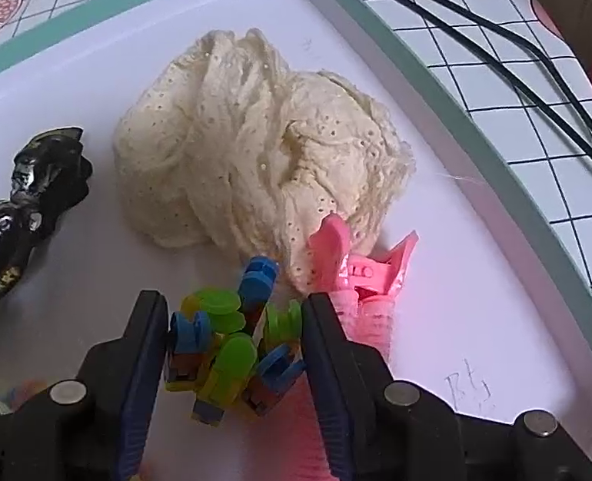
[request] Measure the spot at pixel (51, 253) to the spot at pixel (10, 73), straight line.
Options: 12.7 centimetres | 24.5 centimetres
[reply] 12.7 centimetres
[request] Depth reading at the spot at pixel (10, 73)?
Options: 22.7 centimetres | 49.6 centimetres
[reply] 22.7 centimetres
[request] If I'm looking through this camera, how far away is the spot at pixel (51, 253)?
Options: 29.9 centimetres | 18.5 centimetres
[reply] 18.5 centimetres
[request] how far away is the spot at pixel (48, 396) from the camera in this shot
Options: 1.8 centimetres | 0.9 centimetres | 3.7 centimetres | 7.6 centimetres
[reply] 7.6 centimetres
[request] how about the spot at pixel (17, 89), is it farther than 10 centimetres from the camera
Options: Yes | No
[reply] Yes
[request] depth from camera for the spot at pixel (124, 144)
Options: 33.6 centimetres | 18.0 centimetres
[reply] 18.0 centimetres
[request] what is distance between the spot at pixel (124, 144) and the spot at pixel (17, 89)
Options: 29.6 centimetres | 18.9 centimetres | 7.7 centimetres | 12.0 centimetres
[reply] 12.0 centimetres
[request] Roughly how far is the spot at pixel (407, 323) from the spot at pixel (591, 439) in the actual scene?
Options: 4.7 centimetres | 8.5 centimetres
[reply] 8.5 centimetres
